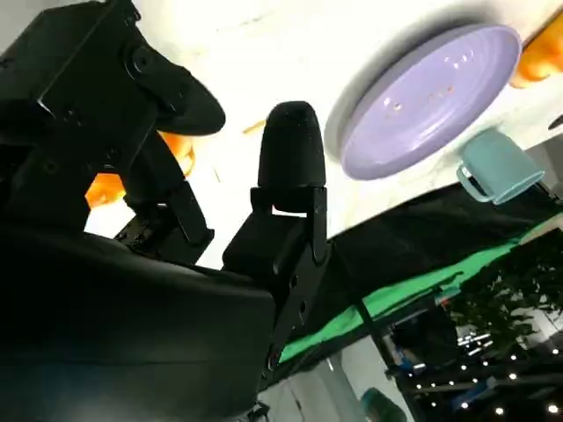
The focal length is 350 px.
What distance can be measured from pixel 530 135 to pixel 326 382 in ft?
5.471

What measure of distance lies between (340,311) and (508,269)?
3.401m

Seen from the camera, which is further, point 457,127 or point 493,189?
point 493,189

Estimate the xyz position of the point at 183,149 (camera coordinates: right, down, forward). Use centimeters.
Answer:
(-6.5, -4.3, 22.8)

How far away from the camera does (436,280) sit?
1.026m

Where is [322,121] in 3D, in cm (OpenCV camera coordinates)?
(3.7, -8.4, 31.2)

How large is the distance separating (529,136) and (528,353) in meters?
4.785

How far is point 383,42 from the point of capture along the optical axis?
0.862 feet

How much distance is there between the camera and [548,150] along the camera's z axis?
1731 mm

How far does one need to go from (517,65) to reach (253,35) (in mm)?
276

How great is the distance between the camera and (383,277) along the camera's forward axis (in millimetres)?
903

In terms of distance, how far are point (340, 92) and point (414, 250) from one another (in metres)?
0.745

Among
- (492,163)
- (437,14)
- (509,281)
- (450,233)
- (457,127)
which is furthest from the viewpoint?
(509,281)

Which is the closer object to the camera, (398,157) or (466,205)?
(398,157)

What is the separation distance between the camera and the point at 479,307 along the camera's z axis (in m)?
3.465

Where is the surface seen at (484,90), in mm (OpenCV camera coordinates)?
(216, -133, 364)

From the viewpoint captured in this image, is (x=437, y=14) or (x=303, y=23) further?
(x=437, y=14)

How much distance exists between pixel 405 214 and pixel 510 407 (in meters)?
4.807

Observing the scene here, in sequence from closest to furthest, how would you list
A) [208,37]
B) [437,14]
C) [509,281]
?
[208,37] → [437,14] → [509,281]

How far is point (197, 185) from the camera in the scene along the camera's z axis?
305mm

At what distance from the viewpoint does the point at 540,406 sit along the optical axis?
4.107 metres

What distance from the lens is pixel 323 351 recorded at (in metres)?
1.109

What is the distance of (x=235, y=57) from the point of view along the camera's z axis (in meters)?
0.217
